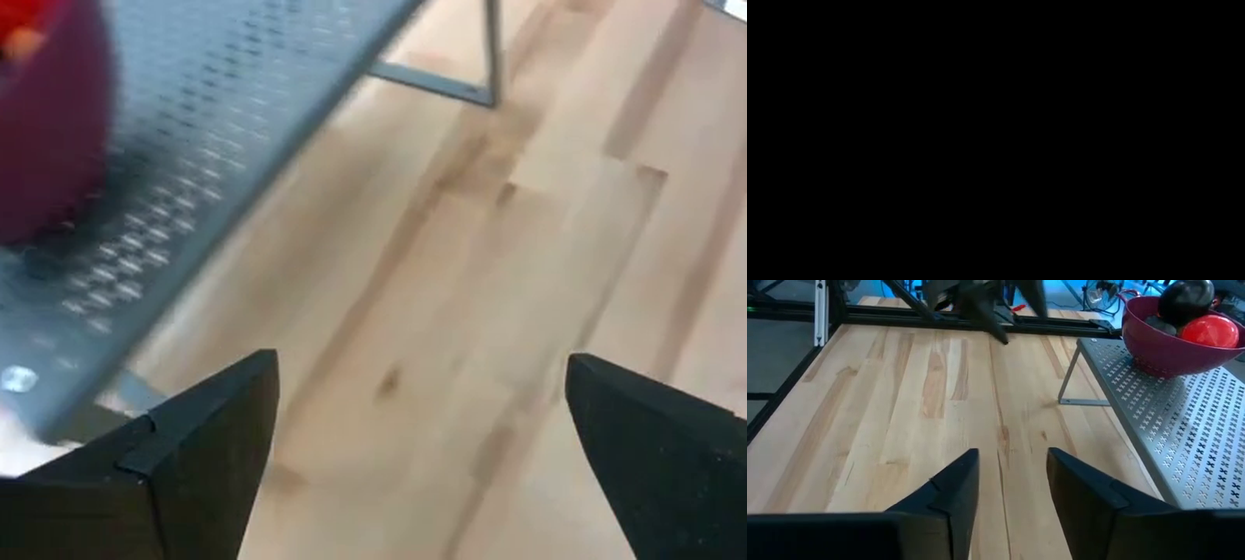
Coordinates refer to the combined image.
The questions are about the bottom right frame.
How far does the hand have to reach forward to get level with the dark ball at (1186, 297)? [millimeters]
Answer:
253mm from the fingertips.
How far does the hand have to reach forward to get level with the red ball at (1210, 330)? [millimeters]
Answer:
211mm from the fingertips.
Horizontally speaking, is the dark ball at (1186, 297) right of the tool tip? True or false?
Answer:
True
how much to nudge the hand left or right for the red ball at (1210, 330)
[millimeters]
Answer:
238mm to the right.
